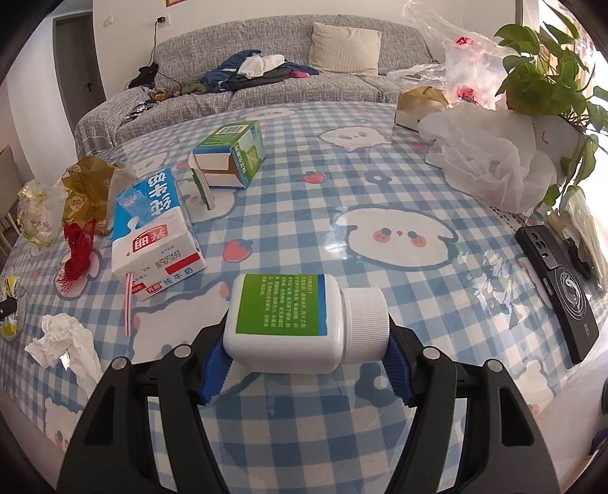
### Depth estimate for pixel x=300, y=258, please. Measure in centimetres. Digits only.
17.2

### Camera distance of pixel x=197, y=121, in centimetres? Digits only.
41.2

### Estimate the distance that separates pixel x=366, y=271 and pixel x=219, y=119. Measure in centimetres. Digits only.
43.0

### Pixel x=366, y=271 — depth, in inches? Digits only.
6.4

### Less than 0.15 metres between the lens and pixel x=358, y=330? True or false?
true

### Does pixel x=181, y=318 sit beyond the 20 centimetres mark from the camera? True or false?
false

